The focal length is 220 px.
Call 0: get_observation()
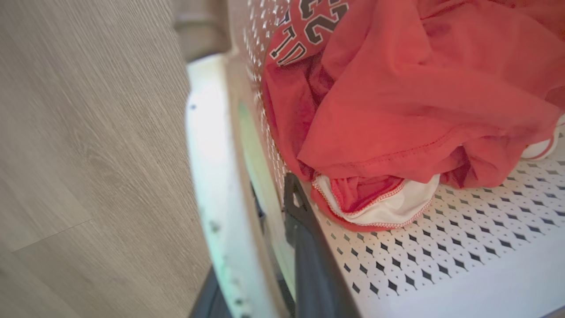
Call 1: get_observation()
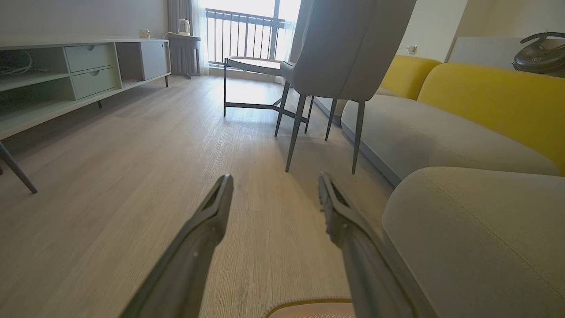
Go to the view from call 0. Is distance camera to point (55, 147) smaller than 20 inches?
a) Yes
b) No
a) Yes
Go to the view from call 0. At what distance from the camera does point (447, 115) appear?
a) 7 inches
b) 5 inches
b) 5 inches
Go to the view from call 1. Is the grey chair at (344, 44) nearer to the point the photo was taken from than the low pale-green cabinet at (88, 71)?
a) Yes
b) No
a) Yes
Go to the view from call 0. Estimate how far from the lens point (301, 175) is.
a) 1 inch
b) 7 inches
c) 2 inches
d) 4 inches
b) 7 inches
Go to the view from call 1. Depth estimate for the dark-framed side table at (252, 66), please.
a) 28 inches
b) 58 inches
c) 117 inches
b) 58 inches
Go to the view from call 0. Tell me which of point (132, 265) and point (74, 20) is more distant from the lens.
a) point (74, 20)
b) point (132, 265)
b) point (132, 265)
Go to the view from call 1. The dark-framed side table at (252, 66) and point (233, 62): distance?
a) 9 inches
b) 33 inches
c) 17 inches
a) 9 inches
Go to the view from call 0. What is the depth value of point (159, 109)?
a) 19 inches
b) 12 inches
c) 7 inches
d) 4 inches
b) 12 inches
